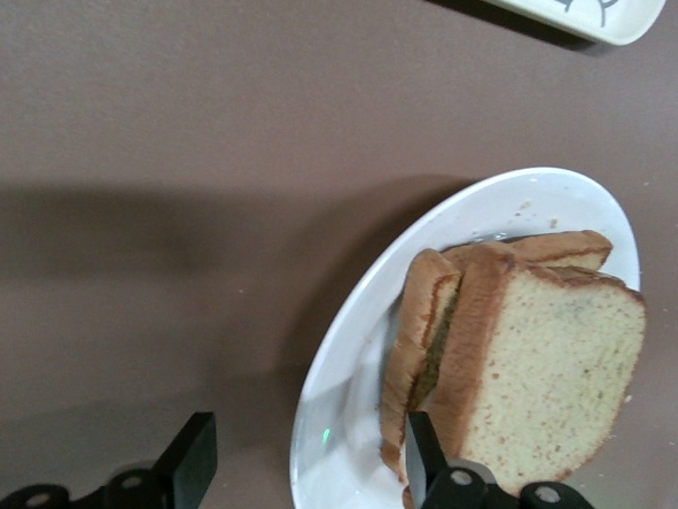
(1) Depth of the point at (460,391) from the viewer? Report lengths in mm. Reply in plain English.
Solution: Along the camera's viewing axis, the point at (460,391) is 170 millimeters out.
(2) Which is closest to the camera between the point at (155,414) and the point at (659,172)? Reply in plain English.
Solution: Between the point at (659,172) and the point at (155,414), the nearer to the camera turns out to be the point at (155,414).
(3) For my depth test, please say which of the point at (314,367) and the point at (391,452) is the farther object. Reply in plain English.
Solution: Of the point at (314,367) and the point at (391,452), the one farther from the camera is the point at (391,452).
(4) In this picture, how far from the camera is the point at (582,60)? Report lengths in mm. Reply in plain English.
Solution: The distance between the camera and the point at (582,60) comes out to 228 millimeters.
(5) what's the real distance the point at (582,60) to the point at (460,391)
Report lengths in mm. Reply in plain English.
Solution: A string stretched from the point at (582,60) to the point at (460,391) would measure 181 millimeters.
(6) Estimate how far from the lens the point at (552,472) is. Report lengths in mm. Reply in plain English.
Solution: In camera coordinates, the point at (552,472) has a depth of 212 millimeters.
